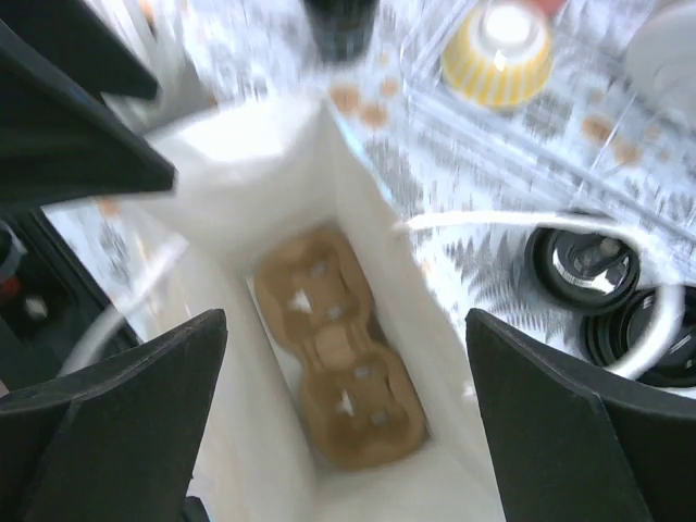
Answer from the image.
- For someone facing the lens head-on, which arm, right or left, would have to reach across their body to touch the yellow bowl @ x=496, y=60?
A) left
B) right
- B) right
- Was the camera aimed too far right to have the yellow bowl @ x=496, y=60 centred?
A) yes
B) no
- B) no
